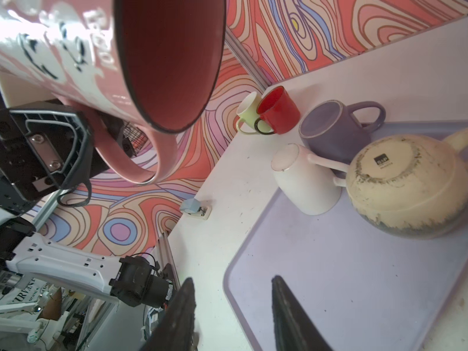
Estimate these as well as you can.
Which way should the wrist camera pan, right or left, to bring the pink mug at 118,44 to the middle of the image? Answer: Left.
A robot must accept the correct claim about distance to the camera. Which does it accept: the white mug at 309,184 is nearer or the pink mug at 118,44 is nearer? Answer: The pink mug is nearer.
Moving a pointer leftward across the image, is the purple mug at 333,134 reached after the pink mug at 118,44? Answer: No.
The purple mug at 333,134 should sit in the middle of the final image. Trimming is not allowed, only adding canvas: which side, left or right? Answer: Right.
